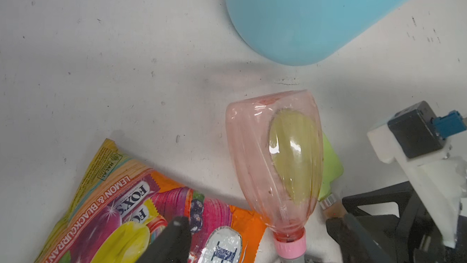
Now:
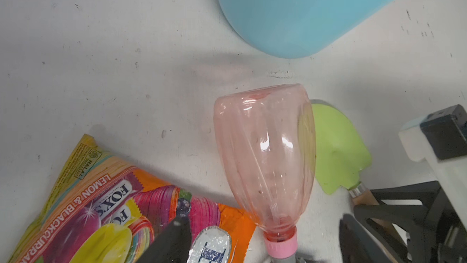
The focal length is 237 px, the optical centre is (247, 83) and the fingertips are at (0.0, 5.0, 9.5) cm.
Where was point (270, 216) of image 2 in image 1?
[280, 217]
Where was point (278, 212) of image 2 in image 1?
[288, 214]
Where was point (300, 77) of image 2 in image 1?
[307, 84]
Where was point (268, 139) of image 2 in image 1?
[277, 143]
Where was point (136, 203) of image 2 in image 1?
[153, 203]
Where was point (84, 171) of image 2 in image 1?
[106, 172]
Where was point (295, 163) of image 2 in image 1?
[303, 166]
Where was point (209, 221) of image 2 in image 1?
[220, 222]
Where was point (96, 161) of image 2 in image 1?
[116, 163]
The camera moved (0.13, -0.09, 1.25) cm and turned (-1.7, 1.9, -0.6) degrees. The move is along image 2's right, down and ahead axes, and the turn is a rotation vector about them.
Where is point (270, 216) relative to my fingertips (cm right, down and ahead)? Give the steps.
Same point in image 1: (280, 217)
Lens distortion: small
Without the rotation = (280, 217) rotated by (1.7, -1.9, 0.6) degrees = (270, 208)
Shift in y = 208 - 216 = -8 px, too small to triangulate
Depth: about 19.6 cm
Right of the camera: about 1.8 cm
Down from the camera: about 10.3 cm
From the fingertips = (right, down, depth) - fingertips = (1.8, 10.3, 19.6) - (0.0, 5.0, 9.5) = (1.8, 5.3, 10.1) cm
Would closing now pinch that exact spot? no
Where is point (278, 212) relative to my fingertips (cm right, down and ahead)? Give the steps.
Same point in image 1: (288, 214)
Lens distortion: small
Without the rotation = (288, 214) rotated by (1.7, -1.9, 0.6) degrees = (278, 205)
Shift in y = 205 - 212 = -7 px, too small to triangulate
Depth: about 19.6 cm
Right of the camera: about 2.5 cm
Down from the camera: about 9.9 cm
From the fingertips = (right, down, depth) - fingertips = (2.5, 9.9, 19.6) - (0.0, 5.0, 9.5) = (2.5, 4.9, 10.1) cm
Would closing now pinch that exact spot? no
